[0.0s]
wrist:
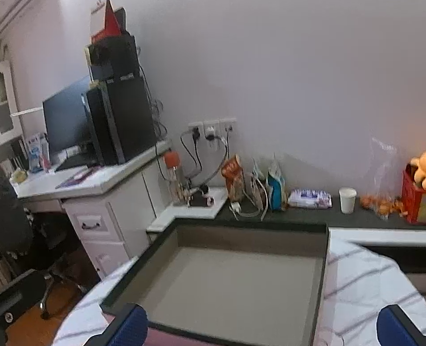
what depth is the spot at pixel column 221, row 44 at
The spot at pixel column 221, row 44 has a depth from the camera of 1162 mm.
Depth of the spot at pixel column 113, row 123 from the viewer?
The depth at the spot at pixel column 113, row 123 is 1114 mm.
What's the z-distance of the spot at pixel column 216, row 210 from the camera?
The distance from the camera to the spot at pixel column 216, row 210 is 1220 mm.
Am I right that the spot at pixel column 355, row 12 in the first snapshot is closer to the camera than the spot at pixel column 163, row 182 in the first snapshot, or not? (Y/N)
Y
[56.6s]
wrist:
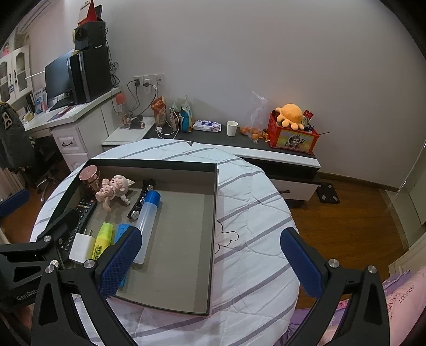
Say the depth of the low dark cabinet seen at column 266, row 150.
The depth at the low dark cabinet seen at column 266, row 150 is 991 mm.
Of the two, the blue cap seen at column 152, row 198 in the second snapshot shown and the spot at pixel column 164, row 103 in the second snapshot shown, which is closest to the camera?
In the depth comparison of the blue cap seen at column 152, row 198 in the second snapshot shown and the spot at pixel column 164, row 103 in the second snapshot shown, the closer one is the blue cap seen at column 152, row 198 in the second snapshot shown.
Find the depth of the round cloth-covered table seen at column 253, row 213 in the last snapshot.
The estimated depth of the round cloth-covered table seen at column 253, row 213 in the last snapshot from the camera is 279 mm.
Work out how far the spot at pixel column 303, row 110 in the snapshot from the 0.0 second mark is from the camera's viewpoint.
From where the picture was taken, the spot at pixel column 303, row 110 in the snapshot from the 0.0 second mark is about 1126 mm away.
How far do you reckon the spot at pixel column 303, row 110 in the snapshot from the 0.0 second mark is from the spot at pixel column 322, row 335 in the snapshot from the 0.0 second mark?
The spot at pixel column 322, row 335 in the snapshot from the 0.0 second mark lies at a distance from the spot at pixel column 303, row 110 in the snapshot from the 0.0 second mark of about 1016 mm.
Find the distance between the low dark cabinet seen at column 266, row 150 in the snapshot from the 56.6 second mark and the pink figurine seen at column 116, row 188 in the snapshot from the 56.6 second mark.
Taking depth into account, the low dark cabinet seen at column 266, row 150 in the snapshot from the 56.6 second mark and the pink figurine seen at column 116, row 188 in the snapshot from the 56.6 second mark are 909 mm apart.
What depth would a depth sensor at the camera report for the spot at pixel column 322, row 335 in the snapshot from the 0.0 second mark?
The depth at the spot at pixel column 322, row 335 in the snapshot from the 0.0 second mark is 264 mm.
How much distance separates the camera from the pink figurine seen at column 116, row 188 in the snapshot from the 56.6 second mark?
The pink figurine seen at column 116, row 188 in the snapshot from the 56.6 second mark lies at roughly 250 mm from the camera.
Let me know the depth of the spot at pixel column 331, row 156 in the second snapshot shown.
The depth of the spot at pixel column 331, row 156 in the second snapshot shown is 1245 mm.
